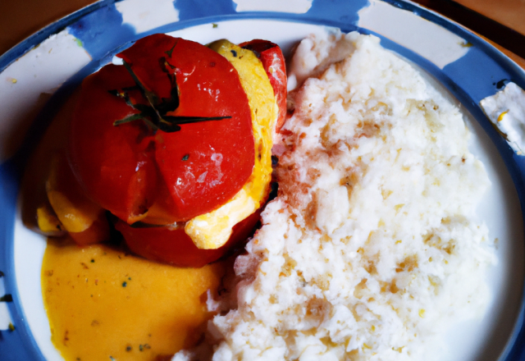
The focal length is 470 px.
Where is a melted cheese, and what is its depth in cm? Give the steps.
Position in the image: (262, 171)
Edges: (221, 245), (258, 60)
Apparent span = √((258 - 221)² + (245 - 60)²) = 189 px
True span ≈ 7.7 cm
Depth = focal length × true span / apparent span = 470 × 7.7 / 189 = 19.1 cm
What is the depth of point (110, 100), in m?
0.16
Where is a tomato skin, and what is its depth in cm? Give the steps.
Position in the image: (163, 156)
Edges: (98, 203), (229, 62)
Apparent span = √((229 - 98)² + (203 - 62)²) = 192 px
True span ≈ 6.7 cm
Depth = focal length × true span / apparent span = 470 × 6.7 / 192 = 16.4 cm
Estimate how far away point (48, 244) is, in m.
0.21
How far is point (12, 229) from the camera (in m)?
0.20
